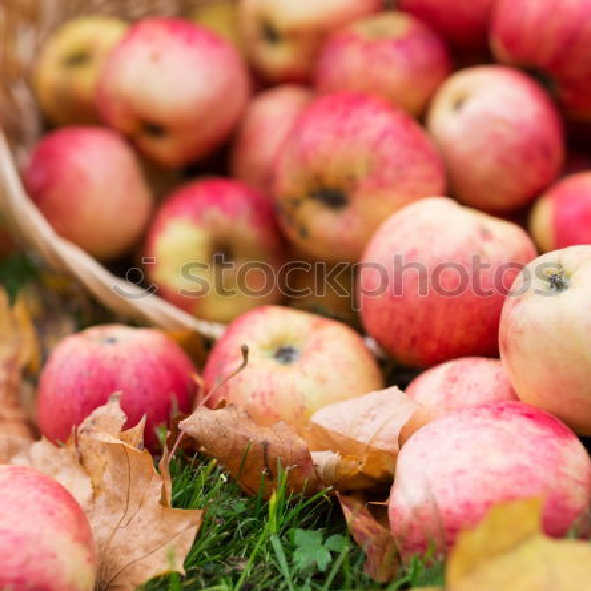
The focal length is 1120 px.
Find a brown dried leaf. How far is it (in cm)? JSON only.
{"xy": [252, 449], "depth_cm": 42.0}
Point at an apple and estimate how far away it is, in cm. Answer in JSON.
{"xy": [0, 550], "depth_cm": 35.8}
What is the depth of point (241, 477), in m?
0.429
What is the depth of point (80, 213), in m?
0.582
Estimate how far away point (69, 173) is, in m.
0.581
